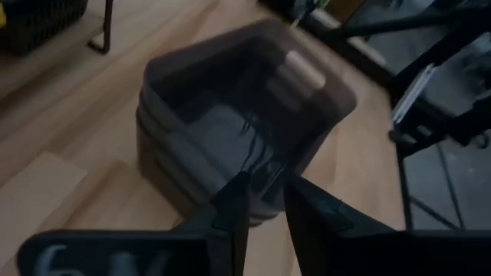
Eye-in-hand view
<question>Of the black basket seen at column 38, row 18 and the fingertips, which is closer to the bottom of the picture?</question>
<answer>The fingertips</answer>
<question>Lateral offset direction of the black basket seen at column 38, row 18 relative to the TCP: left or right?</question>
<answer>Left</answer>
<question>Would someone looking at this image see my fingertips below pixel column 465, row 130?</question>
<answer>Yes</answer>
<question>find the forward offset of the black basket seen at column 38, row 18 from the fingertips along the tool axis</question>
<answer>0.121 m</answer>
